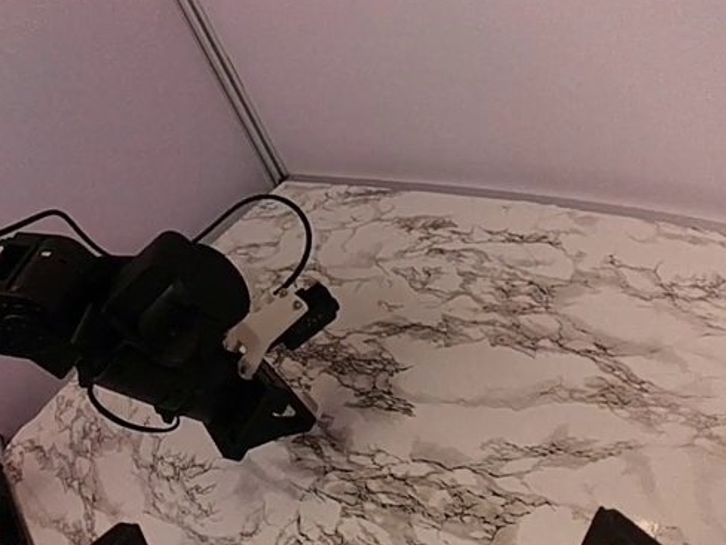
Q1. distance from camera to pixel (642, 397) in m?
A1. 0.362

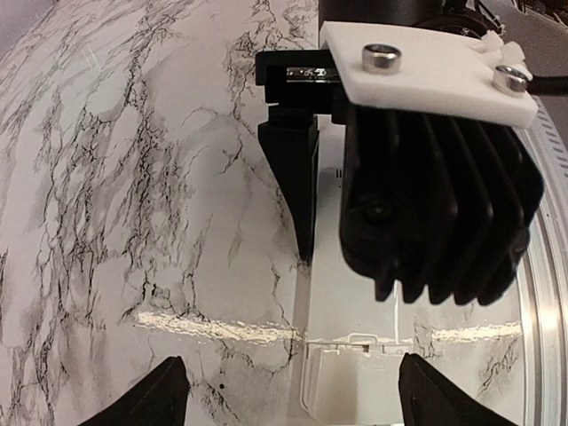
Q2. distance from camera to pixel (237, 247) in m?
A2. 0.172

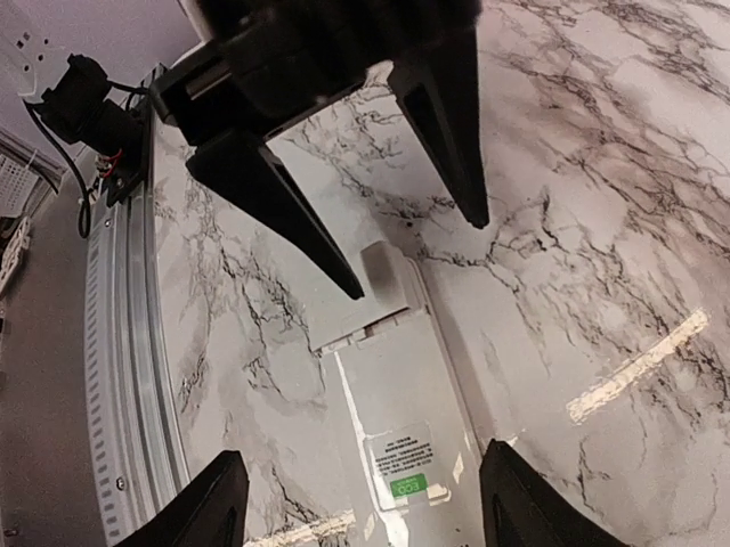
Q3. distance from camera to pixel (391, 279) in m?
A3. 0.170

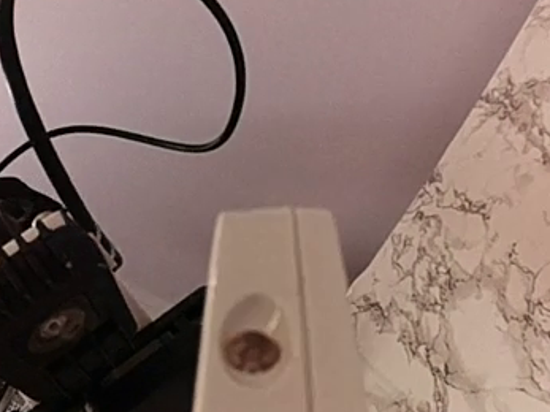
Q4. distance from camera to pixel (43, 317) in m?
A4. 0.110

